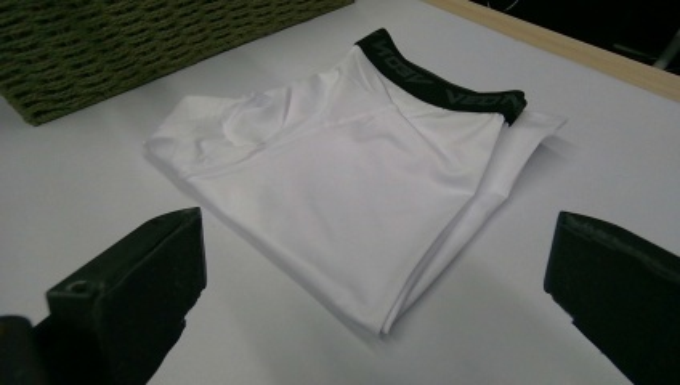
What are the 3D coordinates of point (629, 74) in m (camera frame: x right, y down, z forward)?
(0.311, -0.126, 0.371)

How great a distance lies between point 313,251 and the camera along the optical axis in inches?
8.16

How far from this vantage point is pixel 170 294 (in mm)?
65

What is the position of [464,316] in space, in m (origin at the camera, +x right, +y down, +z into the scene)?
(0.067, 0.067, 0.186)

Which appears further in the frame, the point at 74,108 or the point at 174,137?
the point at 74,108

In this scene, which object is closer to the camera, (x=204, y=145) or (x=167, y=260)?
(x=167, y=260)

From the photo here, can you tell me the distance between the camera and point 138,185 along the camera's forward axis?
0.252 meters

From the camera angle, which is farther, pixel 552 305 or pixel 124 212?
pixel 124 212

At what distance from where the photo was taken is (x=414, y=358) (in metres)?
0.173

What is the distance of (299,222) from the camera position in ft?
0.724

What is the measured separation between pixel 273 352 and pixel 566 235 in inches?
5.86

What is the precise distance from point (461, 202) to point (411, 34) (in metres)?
0.250

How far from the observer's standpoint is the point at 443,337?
0.180 metres

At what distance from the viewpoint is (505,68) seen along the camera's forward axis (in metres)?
0.346

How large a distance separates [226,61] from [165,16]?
0.217 ft

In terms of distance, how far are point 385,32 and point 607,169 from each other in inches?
8.58

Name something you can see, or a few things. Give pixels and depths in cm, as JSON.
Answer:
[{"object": "briefs", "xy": [353, 169], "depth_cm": 24.8}]

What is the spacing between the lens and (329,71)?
0.319 metres
